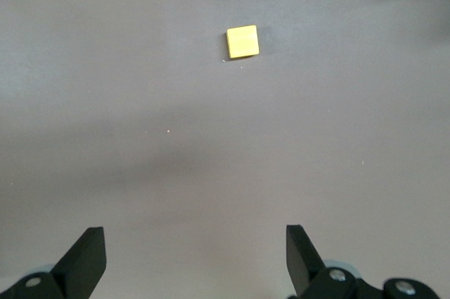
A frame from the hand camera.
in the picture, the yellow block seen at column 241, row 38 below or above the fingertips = above
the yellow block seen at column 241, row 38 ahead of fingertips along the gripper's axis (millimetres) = 388
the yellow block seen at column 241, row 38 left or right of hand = right
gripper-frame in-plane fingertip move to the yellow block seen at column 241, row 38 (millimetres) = 58 to the right, 156 up
